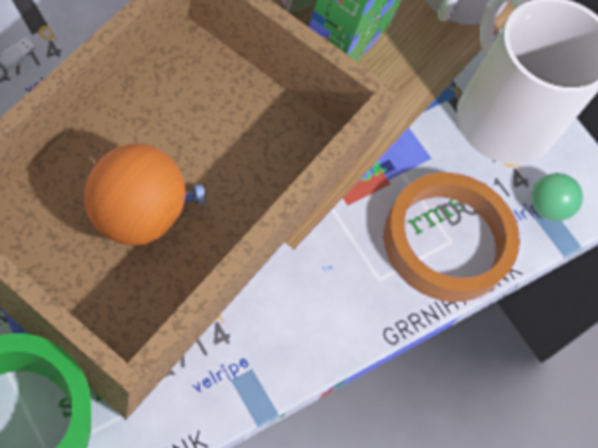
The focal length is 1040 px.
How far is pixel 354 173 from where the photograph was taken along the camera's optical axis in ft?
2.733

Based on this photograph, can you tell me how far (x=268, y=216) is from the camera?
721 mm

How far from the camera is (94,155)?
79.6 cm

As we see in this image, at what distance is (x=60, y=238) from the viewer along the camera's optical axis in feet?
2.507

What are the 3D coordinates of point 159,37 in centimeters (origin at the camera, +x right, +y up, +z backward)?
(-11.3, 15.2, -83.9)

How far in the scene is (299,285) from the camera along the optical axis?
78.6cm

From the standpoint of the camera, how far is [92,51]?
75.1 cm

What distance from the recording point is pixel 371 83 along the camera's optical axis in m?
0.780

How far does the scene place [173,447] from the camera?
72.1 cm

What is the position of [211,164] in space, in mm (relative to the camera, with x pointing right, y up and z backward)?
(-68, 47, -811)

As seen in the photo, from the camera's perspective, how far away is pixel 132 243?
734 millimetres
